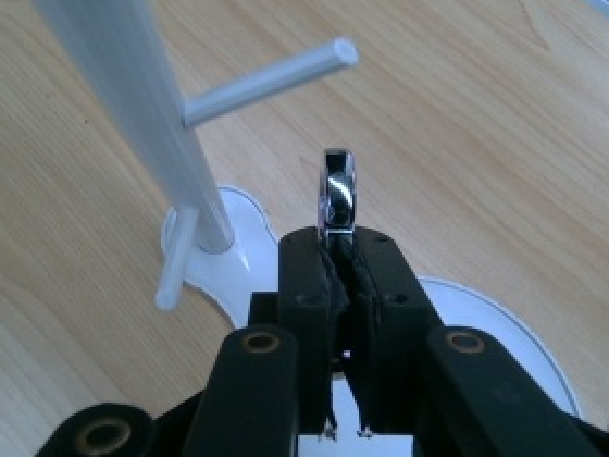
Input: Where in the image do you see a white post, and how far from the camera (in inches)? It may not be in the frame, in which case answer "NOT_FOUND".
Output: (127, 99), 4.5 in
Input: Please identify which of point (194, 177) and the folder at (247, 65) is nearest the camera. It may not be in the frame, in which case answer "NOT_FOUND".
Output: NOT_FOUND
